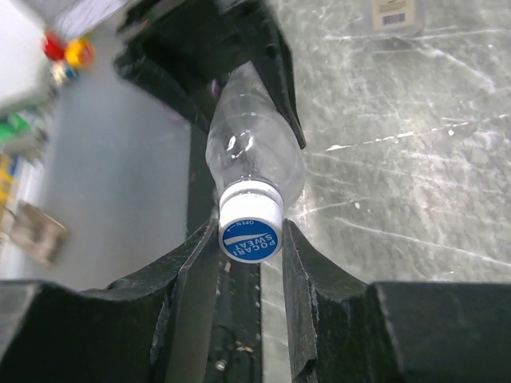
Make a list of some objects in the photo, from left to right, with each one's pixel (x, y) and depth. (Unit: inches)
1. red and yellow toy: [67, 59]; 27.8 in
2. clear container: [383, 18]; 16.4 in

